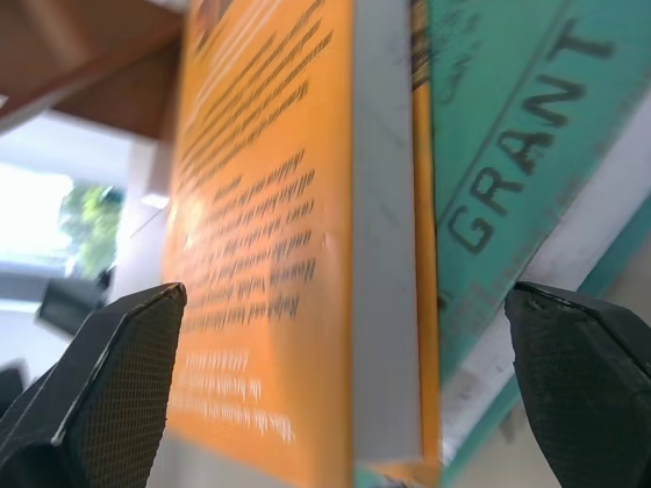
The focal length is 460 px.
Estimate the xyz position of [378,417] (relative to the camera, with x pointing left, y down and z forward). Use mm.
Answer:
(-11, 36, 95)

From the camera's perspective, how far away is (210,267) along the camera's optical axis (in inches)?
6.28

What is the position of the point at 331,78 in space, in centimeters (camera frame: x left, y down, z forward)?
(-0.2, -4.2, 11.6)

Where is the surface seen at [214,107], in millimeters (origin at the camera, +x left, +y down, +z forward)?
(47, -58, 191)

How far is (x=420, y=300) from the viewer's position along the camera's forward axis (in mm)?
106

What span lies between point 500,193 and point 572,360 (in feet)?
0.136

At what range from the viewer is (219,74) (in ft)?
0.635

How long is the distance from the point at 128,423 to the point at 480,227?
0.083 m

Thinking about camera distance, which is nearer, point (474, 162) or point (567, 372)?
point (567, 372)

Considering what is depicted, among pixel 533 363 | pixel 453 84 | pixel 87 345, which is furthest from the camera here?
pixel 453 84

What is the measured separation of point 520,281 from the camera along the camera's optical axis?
9.2cm

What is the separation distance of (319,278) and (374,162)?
0.100 feet

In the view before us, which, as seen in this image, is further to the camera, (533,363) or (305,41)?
(305,41)

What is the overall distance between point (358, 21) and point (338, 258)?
0.215 ft

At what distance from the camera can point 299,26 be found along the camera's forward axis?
0.134 meters

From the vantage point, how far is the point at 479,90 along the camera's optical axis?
0.113m

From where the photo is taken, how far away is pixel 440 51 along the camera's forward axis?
12.4 cm

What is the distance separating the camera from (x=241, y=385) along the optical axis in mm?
129

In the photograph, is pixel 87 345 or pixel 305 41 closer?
pixel 87 345

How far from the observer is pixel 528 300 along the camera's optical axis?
0.090m

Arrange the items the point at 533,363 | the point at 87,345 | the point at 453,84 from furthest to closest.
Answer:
1. the point at 453,84
2. the point at 533,363
3. the point at 87,345

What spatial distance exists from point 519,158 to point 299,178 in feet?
0.168

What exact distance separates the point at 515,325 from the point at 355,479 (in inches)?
1.76
